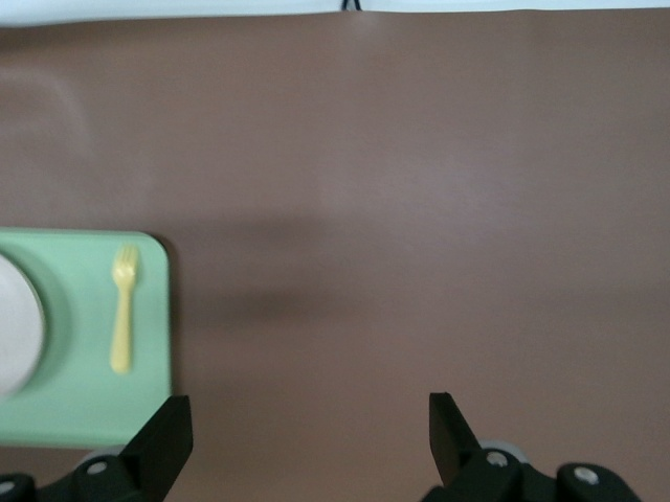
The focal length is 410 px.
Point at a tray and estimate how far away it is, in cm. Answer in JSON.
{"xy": [75, 403], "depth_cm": 50.3}
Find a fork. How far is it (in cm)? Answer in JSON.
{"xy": [124, 269], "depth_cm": 48.1}
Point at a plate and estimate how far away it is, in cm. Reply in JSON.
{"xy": [22, 319], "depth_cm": 49.3}
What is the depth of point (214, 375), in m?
0.496
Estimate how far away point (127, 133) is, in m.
0.472
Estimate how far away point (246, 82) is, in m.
0.461
